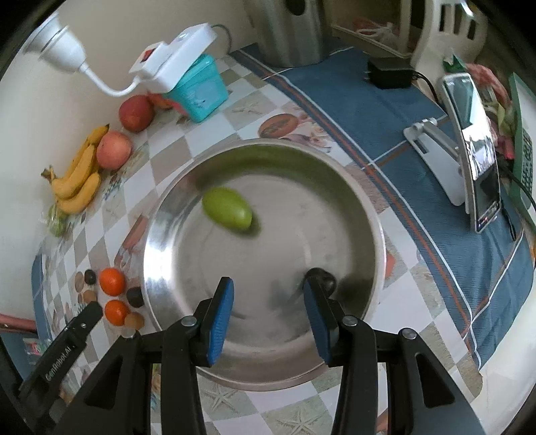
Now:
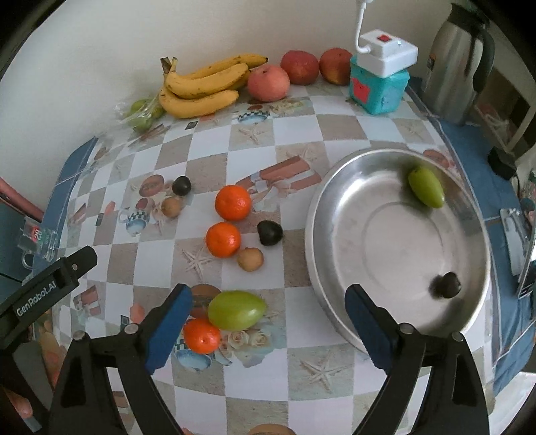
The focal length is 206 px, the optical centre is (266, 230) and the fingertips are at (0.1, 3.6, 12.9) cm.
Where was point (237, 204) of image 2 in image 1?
[110, 284]
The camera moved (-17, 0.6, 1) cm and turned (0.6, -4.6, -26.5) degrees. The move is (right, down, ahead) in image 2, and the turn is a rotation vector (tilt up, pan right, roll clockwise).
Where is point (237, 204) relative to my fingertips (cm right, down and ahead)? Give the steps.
Same point in image 1: (110, 284)
Lens distortion: too large to triangulate
Estimated depth: about 21.1 cm
Right of the camera = (x - centre x) * depth / focal length = (237 - 266) * 21.1 / 206 = -3.0 cm
Down from the camera = (y - centre y) * depth / focal length = (204 - 230) * 21.1 / 206 = -2.7 cm
Offset = (right, down, depth) - fingertips = (-3.0, -2.7, 21.1) - (0.1, 3.6, 12.9) = (-3.1, -6.3, 8.2) cm
Is that point where the fingertips would close? no
